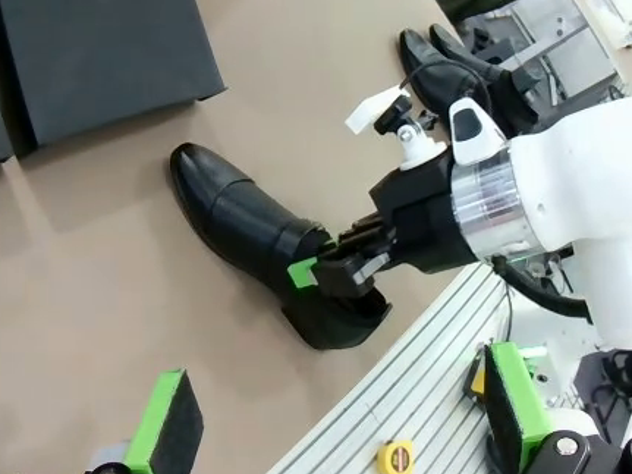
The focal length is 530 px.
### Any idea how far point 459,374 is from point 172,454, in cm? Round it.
87 centimetres.

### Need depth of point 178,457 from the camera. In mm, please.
120 millimetres.

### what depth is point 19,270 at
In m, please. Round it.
0.42 metres.

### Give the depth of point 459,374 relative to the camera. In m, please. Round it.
0.91 metres.

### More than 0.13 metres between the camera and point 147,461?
No.

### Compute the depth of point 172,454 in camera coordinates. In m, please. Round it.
0.12 metres.

